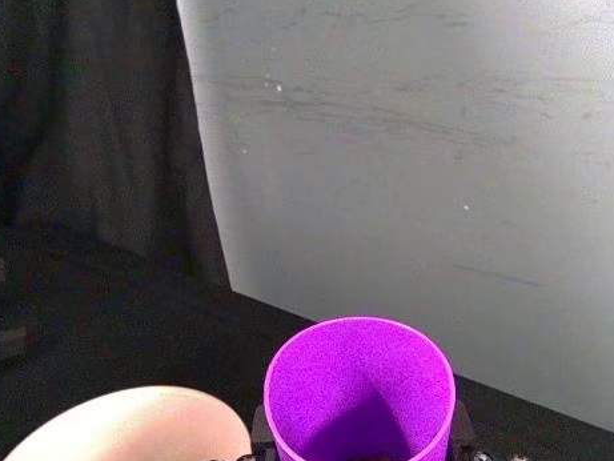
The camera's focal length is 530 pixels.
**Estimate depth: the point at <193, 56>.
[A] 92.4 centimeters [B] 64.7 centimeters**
A

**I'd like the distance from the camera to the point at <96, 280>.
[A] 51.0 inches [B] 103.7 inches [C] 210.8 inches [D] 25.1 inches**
D

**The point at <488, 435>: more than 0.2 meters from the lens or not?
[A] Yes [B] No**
A

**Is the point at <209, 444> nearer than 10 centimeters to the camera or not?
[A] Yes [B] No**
B

